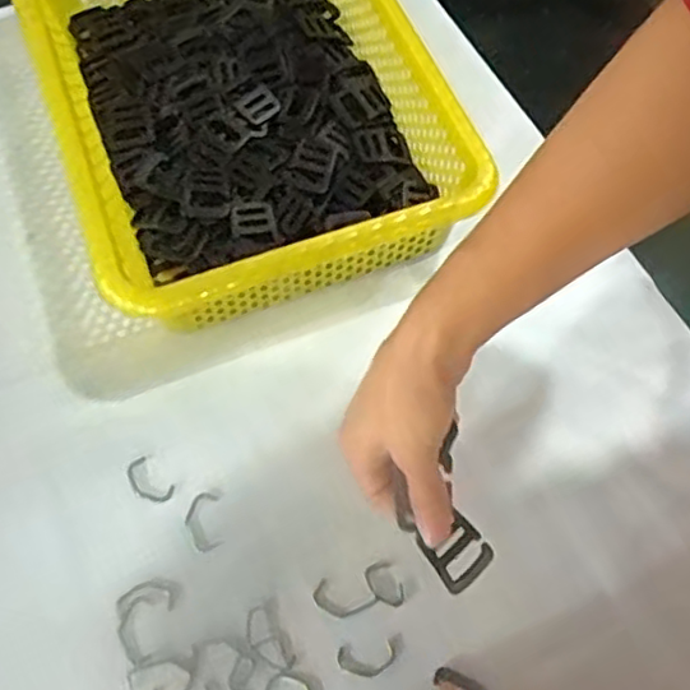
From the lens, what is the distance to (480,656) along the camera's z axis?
0.45m

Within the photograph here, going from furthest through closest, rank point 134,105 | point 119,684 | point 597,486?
point 134,105, point 597,486, point 119,684

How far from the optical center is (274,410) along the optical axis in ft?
1.72

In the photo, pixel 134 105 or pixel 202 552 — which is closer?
pixel 202 552

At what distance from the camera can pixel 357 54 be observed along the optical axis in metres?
0.64

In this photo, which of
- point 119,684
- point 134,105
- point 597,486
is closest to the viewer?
point 119,684

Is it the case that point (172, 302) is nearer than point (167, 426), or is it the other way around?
point (172, 302)

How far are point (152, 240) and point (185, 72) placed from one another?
0.478 feet

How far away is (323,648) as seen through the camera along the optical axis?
45.7 cm

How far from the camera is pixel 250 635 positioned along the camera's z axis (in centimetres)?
45.9

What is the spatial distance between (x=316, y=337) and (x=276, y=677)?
0.705 feet

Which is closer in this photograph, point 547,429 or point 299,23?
point 547,429

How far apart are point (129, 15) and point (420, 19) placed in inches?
9.65

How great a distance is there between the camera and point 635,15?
1.68 meters

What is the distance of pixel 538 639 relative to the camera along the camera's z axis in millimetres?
457

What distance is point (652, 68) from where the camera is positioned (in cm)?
31.7

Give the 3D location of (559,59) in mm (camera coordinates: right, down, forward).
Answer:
(480, -640, 1712)

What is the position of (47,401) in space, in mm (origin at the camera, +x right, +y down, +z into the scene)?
(-188, 35, 525)

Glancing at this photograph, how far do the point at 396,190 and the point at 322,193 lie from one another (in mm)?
54

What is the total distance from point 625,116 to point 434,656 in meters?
0.31

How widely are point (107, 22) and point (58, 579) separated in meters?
0.44

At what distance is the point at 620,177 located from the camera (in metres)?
0.34

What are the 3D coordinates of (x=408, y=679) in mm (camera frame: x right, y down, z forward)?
(37, 187, 448)
